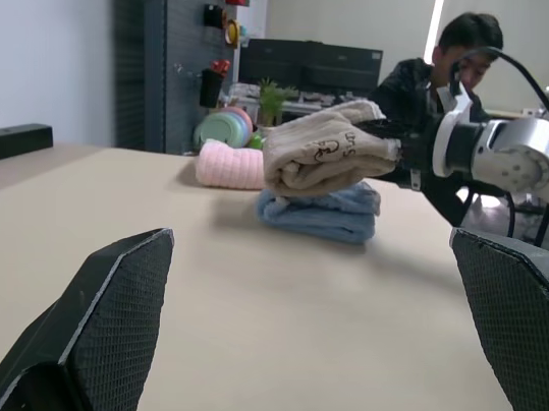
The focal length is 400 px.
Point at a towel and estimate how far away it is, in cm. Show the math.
Position in the image: (338, 216)
Edge pixels: (257, 213), (378, 213)
Apparent span = 378 − 257 = 121 px
Real span ≈ 14.1 cm
Distance = focal length × real span ÷ apparent span = 400 × 14.1 ÷ 121 = 46.6 cm
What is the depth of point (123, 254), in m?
0.08
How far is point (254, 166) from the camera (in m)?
0.61
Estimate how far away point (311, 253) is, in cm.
41.5
